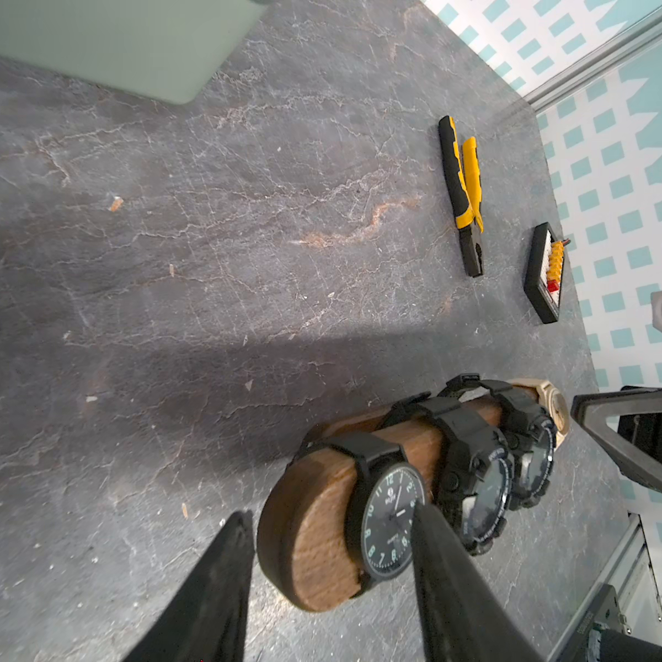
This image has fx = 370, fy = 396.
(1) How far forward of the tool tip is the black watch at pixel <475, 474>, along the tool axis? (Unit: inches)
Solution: 2 in along the approach axis.
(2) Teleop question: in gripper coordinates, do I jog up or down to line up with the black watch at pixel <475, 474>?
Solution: Go down.
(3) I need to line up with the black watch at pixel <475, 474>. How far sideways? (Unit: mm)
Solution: Around 63 mm to the right.
